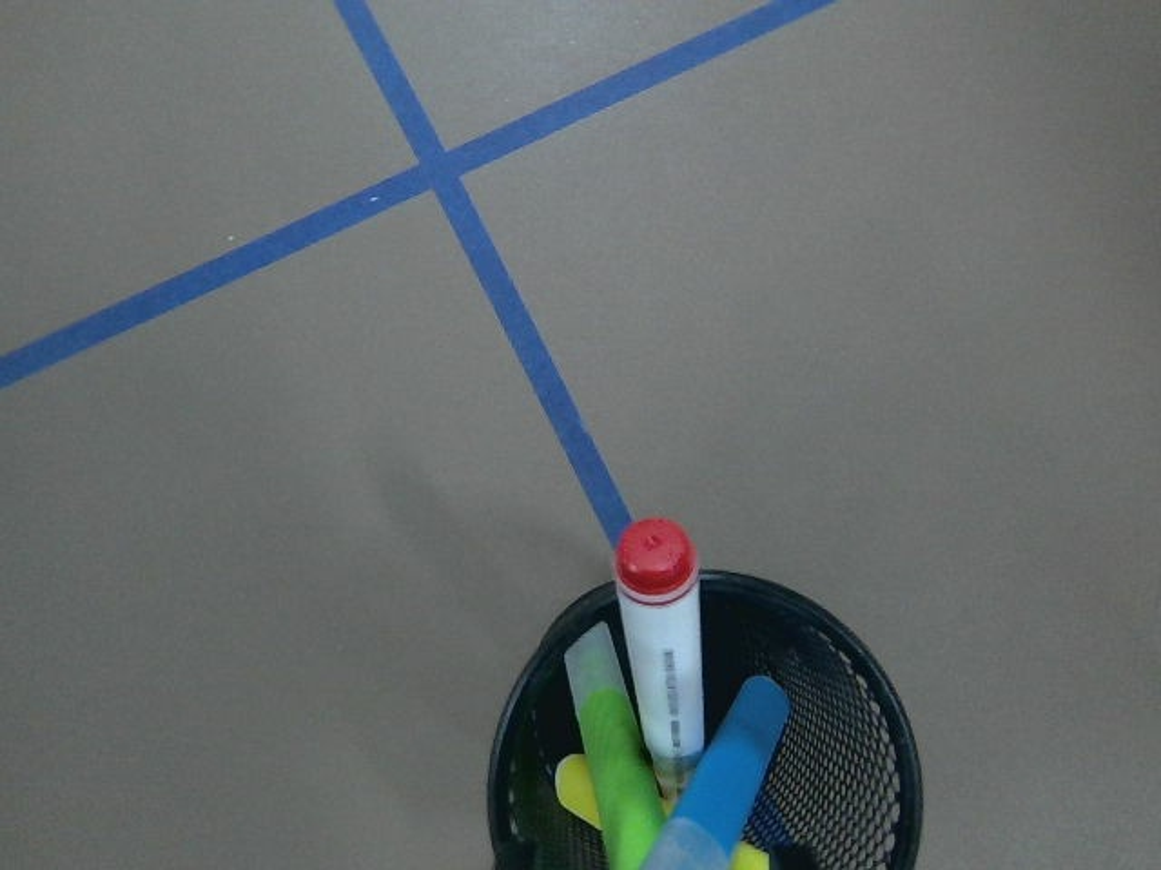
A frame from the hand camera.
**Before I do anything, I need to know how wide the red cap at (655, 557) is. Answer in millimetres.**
14 millimetres

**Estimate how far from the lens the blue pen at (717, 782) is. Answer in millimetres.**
190 millimetres

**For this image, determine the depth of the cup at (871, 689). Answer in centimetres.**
18.0 centimetres

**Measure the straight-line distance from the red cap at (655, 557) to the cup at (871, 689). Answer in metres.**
0.067 metres

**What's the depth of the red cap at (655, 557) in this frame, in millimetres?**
149 millimetres

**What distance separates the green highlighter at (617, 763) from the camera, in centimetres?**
20.2 centimetres

